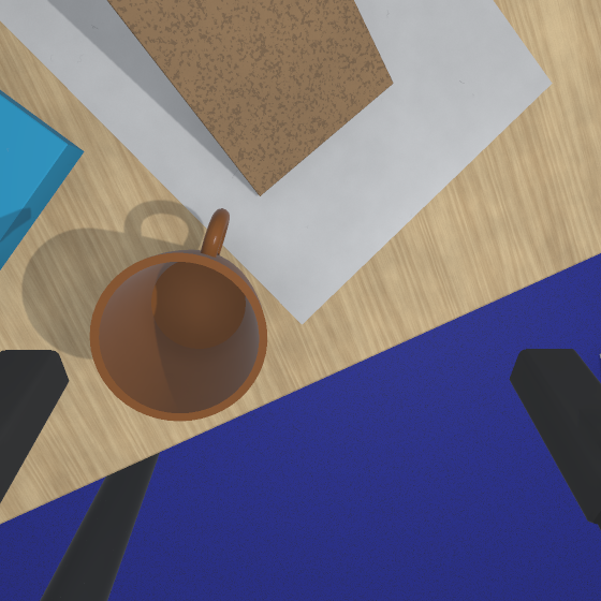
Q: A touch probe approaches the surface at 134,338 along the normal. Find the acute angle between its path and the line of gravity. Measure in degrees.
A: 86°
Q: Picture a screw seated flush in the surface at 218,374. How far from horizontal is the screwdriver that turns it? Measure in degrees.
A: 3°
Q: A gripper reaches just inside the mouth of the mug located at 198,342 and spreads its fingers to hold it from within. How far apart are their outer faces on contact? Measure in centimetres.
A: 8.8 cm
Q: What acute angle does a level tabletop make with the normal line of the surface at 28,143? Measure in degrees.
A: 90°
